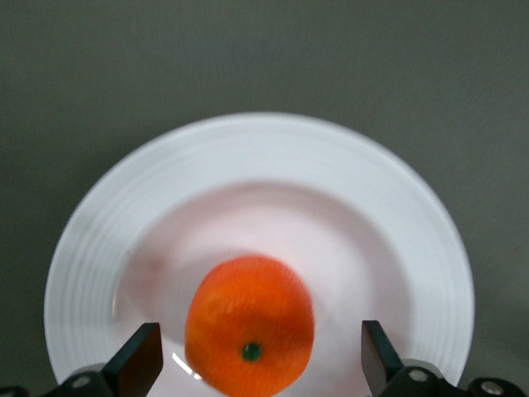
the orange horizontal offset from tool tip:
4 mm to the left
